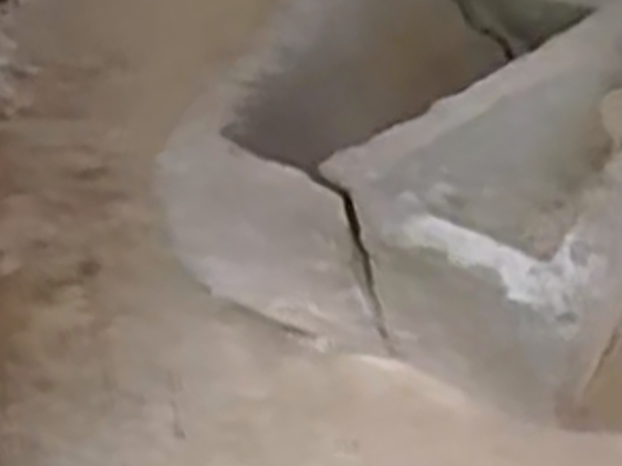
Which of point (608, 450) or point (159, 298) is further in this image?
point (159, 298)

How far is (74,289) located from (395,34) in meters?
0.200

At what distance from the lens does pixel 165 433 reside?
634mm

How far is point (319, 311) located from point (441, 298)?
7.2 centimetres

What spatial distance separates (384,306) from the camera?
1.980 ft

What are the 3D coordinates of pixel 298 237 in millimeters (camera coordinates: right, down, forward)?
(-5, 2, 580)

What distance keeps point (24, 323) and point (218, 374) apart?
3.96 inches

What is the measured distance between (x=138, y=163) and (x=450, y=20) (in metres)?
0.176

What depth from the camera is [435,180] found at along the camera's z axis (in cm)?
58.9

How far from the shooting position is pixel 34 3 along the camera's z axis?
790 millimetres

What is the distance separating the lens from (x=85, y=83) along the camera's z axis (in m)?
0.769

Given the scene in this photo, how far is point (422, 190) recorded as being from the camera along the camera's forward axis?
586 millimetres

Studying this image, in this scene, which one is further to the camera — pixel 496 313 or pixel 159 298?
pixel 159 298

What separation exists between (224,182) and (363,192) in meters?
0.063

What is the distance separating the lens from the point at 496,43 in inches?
26.85

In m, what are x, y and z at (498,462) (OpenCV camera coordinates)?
(0.082, 0.100, 0.610)

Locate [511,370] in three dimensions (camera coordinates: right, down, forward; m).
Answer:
(0.084, 0.058, 0.583)

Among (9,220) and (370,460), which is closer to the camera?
(370,460)

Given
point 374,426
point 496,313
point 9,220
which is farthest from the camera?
point 9,220

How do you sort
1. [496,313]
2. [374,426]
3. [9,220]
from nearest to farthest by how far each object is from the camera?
[496,313], [374,426], [9,220]

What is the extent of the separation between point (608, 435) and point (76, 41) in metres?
0.370

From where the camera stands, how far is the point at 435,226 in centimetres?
56.0

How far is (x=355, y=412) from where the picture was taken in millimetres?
625
